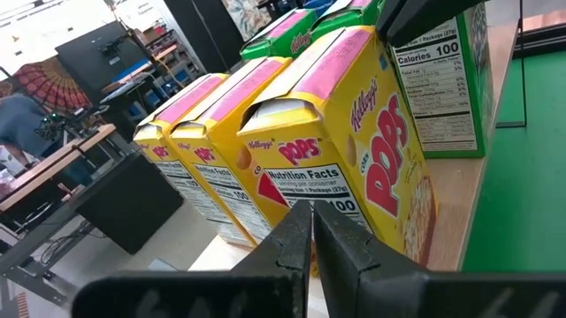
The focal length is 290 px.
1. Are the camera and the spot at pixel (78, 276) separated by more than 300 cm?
no
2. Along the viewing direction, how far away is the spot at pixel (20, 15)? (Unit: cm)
Close to 340.4 cm.
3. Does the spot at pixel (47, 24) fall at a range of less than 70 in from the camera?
no
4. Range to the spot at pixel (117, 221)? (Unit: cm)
202.8 cm, roughly.
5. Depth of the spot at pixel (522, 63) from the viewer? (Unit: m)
About 0.480 m.
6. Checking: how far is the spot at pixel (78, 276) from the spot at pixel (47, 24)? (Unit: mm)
~3249 mm
